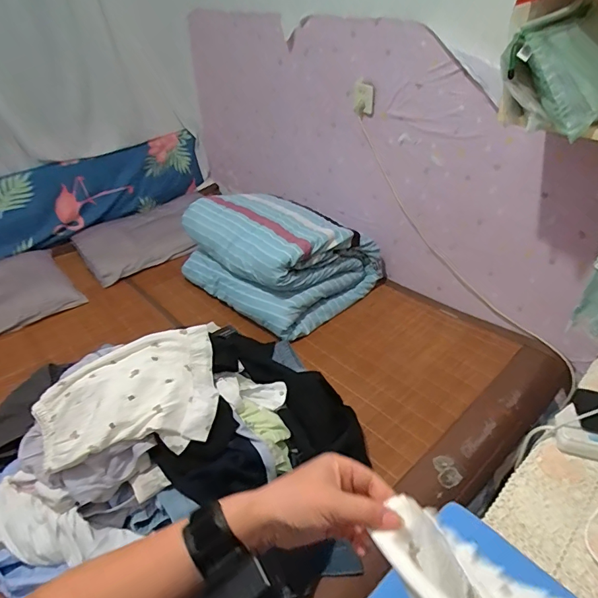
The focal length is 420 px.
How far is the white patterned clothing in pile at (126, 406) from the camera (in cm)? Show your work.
Edge pixels: (32, 415), (215, 386)
Real span ≈ 40.1 cm
Span in pixels = √((215 - 32)² + (415 - 386)²) = 185 px
Depth = focal length × real span / span in pixels = 420 × 40.1 / 185 = 91.0 cm
